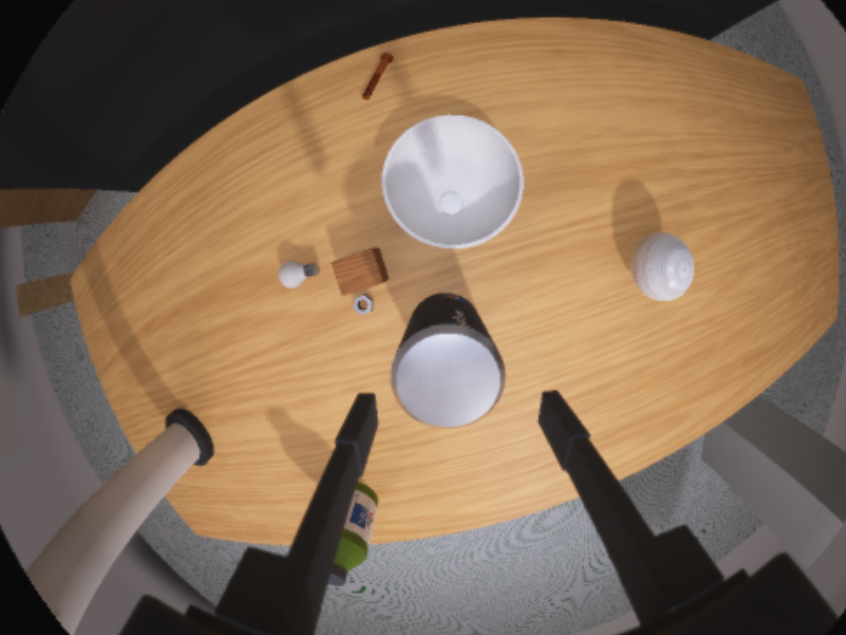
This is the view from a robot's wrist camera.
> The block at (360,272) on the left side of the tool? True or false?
True
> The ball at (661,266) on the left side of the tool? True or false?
False
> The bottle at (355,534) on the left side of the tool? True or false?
True
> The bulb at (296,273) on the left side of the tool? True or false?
True
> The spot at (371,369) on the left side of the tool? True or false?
True
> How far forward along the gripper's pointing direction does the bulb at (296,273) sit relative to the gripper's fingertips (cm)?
Approximately 12.0 cm
